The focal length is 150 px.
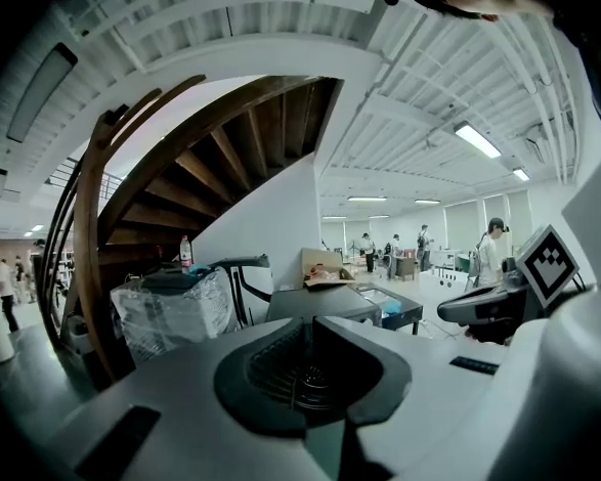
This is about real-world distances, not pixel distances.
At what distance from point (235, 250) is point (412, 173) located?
3.925 m

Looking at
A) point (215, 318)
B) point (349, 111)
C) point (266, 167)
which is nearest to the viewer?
point (215, 318)

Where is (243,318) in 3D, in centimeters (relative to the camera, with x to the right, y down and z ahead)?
(-56.6, 76.7, 137.2)

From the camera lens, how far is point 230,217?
190.9 cm

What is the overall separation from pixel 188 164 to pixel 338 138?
4.961 feet

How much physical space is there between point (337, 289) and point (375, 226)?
452.1 cm

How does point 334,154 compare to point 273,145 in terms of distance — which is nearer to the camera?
point 273,145

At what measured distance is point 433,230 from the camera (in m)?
4.801

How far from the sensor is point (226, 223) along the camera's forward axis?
1.903m

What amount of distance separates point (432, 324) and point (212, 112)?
11.503 ft

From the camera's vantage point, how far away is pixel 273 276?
2.013 metres

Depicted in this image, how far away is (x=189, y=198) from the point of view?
1.216 meters

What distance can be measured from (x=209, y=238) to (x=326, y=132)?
6.207 ft

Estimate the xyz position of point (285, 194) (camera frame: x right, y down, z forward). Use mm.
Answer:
(-207, -614, 2033)

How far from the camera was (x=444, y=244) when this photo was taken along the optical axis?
475.2 cm

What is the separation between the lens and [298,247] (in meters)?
2.082

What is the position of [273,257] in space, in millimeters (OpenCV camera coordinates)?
(-352, 223, 2019)

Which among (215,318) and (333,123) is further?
(333,123)

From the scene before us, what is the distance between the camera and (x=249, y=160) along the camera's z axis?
144.0cm

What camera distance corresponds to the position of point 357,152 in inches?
88.33

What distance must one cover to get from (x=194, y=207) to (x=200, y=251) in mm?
802

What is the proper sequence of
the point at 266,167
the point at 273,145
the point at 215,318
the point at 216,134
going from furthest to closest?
the point at 266,167 > the point at 273,145 > the point at 216,134 > the point at 215,318

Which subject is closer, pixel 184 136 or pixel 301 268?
pixel 184 136
